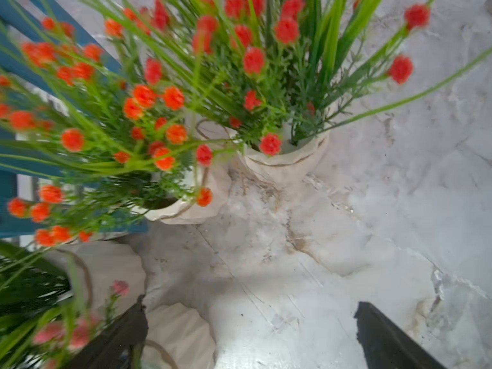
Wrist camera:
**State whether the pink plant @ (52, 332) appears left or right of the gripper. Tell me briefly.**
Left!

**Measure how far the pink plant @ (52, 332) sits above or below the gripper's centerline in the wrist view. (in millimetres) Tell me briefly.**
21 mm down in the wrist view.

